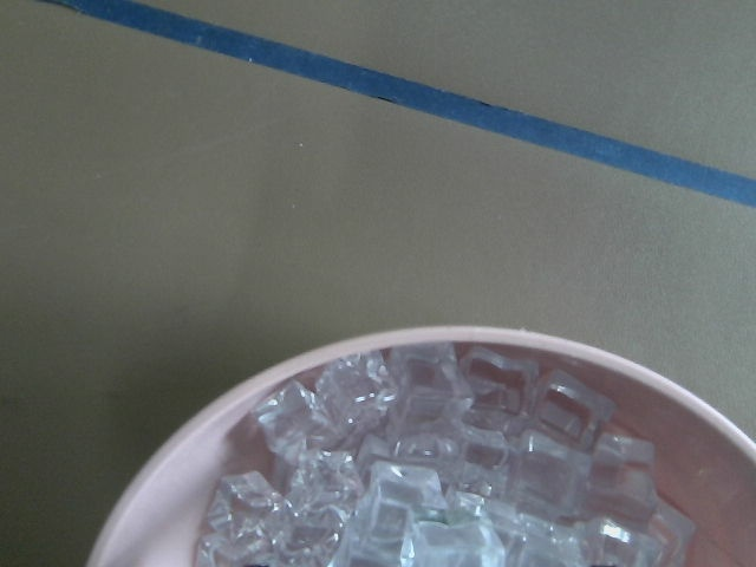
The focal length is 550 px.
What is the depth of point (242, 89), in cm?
21.8
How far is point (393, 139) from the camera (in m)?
0.22
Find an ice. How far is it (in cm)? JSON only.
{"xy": [295, 422], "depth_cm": 17.4}
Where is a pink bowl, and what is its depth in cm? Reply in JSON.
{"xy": [704, 455], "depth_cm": 15.1}
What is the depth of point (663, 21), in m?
0.21
